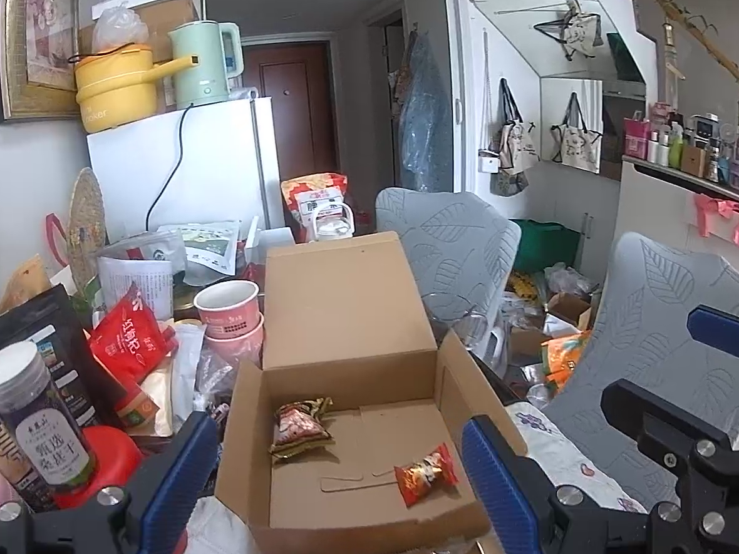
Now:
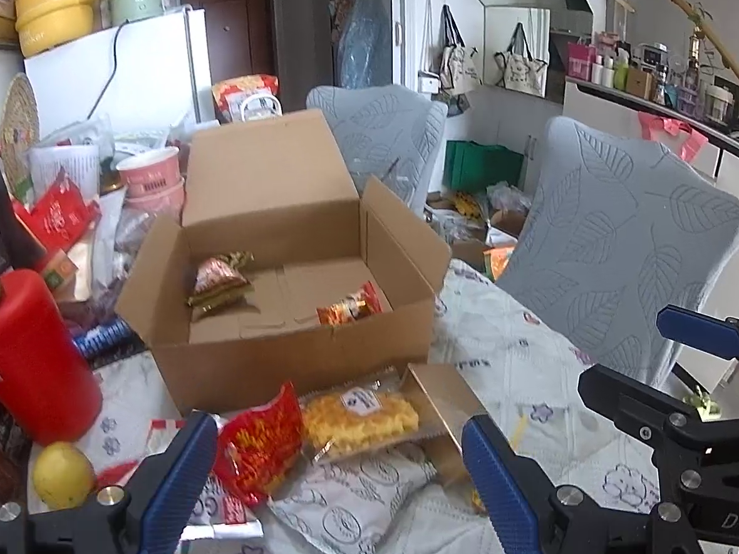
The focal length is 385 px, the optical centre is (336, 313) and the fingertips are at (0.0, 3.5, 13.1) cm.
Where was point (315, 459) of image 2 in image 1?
out of view
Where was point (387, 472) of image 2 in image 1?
out of view
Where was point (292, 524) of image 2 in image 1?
out of view
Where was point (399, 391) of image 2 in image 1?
out of view
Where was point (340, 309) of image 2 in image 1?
[417, 473]
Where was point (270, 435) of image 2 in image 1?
out of view
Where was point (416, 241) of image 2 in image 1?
[489, 412]
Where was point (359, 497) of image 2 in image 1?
out of view
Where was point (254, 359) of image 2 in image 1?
[342, 538]
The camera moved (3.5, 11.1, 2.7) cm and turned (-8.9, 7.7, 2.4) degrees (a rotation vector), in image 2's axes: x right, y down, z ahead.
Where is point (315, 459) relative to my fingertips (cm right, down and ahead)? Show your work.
In image 1: out of view, so can't triangulate
Depth ≈ 23.3 cm
Right of the camera ≈ -1.3 cm
Down from the camera ≈ 9.3 cm
Offset = (right, down, depth) − fingertips = (-1.3, 9.3, 23.3) − (0.0, 3.5, 13.1) = (-1.3, 5.8, 10.2) cm
If I closed now, would that point be between the fingertips? no
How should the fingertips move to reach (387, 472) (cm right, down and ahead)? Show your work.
In image 1: out of view, so can't triangulate
Depth ≈ 24.1 cm
Right of the camera ≈ 3.4 cm
Down from the camera ≈ 10.7 cm
Offset = (right, down, depth) − fingertips = (3.4, 10.7, 24.1) − (0.0, 3.5, 13.1) = (3.4, 7.2, 11.0) cm
If I closed now, would that point be between the fingertips? no
